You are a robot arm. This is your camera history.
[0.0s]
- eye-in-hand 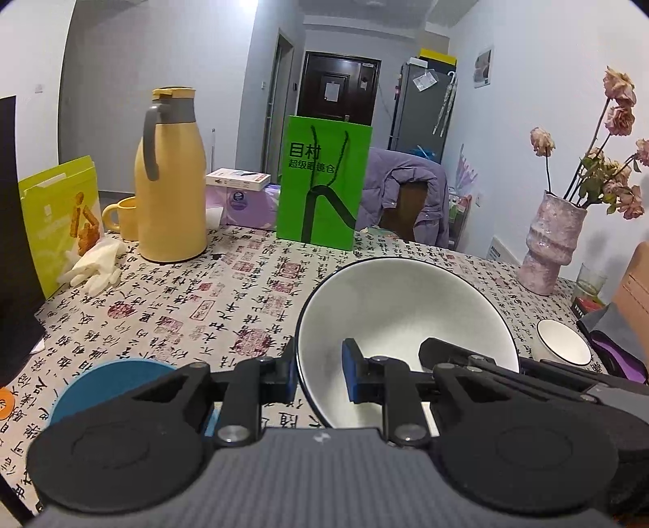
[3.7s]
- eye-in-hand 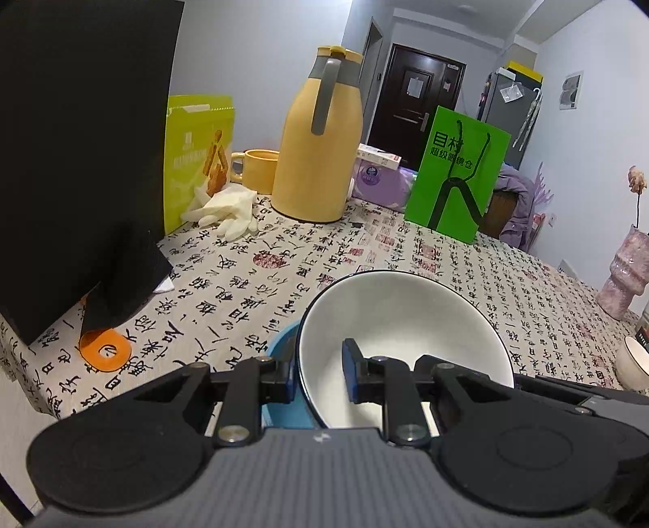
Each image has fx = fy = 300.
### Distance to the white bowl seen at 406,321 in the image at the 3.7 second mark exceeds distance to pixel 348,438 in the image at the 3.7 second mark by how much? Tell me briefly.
Looks like 4.7 inches.

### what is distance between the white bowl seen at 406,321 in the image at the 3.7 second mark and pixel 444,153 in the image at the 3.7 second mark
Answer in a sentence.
I'd say 21.3 inches.

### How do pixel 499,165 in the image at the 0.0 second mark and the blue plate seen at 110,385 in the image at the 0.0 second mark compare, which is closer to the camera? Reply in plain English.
Should be the blue plate seen at 110,385 in the image at the 0.0 second mark.

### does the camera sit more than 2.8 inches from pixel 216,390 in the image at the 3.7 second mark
Yes

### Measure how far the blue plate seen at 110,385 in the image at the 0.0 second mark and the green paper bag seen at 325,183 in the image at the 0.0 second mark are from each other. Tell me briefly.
About 21.3 inches, straight-line.

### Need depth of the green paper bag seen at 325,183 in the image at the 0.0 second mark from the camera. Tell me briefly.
Roughly 24.5 inches.

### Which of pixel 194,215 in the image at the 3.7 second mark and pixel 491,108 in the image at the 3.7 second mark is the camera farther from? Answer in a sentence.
Pixel 491,108 in the image at the 3.7 second mark is the farther one.

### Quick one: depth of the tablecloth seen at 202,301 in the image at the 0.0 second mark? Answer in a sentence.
I'd estimate 17.3 inches.

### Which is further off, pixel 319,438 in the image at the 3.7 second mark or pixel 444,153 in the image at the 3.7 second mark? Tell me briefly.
Probably pixel 444,153 in the image at the 3.7 second mark.

